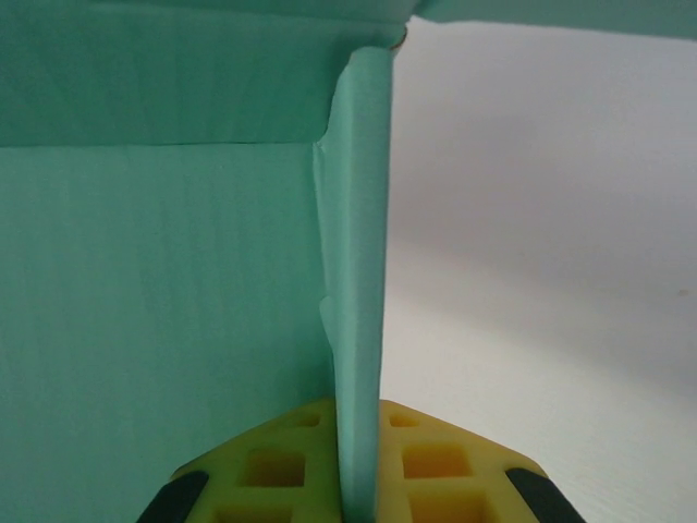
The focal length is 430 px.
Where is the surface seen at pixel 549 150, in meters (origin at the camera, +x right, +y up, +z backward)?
(0.147, 0.081, -0.313)

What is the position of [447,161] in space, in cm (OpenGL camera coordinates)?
(8.0, 8.2, -35.4)

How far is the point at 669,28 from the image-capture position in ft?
1.03

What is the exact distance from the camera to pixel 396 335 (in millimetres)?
301

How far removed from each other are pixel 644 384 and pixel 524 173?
16.1 centimetres

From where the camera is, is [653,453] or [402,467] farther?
[653,453]

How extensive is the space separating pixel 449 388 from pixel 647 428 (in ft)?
0.34

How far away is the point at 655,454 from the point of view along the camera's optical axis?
8.10 inches

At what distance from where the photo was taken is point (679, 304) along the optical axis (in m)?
0.23

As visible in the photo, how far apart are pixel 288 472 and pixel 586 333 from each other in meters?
0.23

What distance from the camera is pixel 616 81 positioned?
31.4 centimetres

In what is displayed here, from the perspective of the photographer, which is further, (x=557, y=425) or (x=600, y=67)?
(x=600, y=67)

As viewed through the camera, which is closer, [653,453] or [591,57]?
[653,453]

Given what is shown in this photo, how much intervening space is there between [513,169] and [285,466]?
0.30 m

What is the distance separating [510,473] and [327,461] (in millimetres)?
28

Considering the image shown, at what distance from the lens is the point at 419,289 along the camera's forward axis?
310 millimetres

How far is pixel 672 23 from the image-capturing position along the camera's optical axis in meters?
0.32

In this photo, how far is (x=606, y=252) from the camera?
26.1 cm

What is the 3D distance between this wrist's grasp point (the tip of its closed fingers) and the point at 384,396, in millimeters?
199

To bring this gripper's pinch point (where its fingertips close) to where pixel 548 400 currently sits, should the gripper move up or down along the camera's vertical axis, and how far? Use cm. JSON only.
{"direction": "down", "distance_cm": 4.3}

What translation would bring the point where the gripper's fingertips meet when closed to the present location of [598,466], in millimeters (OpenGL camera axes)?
(125, -69, -120)

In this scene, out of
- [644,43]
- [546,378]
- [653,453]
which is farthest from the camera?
[644,43]

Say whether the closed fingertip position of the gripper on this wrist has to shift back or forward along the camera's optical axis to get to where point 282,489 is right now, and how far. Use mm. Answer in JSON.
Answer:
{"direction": "back", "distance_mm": 34}

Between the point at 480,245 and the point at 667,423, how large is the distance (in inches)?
5.76

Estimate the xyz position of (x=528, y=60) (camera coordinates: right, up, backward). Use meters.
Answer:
(0.154, 0.173, -0.365)

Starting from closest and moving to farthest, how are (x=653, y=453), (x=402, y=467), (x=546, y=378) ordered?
(x=402, y=467), (x=653, y=453), (x=546, y=378)

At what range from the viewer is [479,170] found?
1.097ft
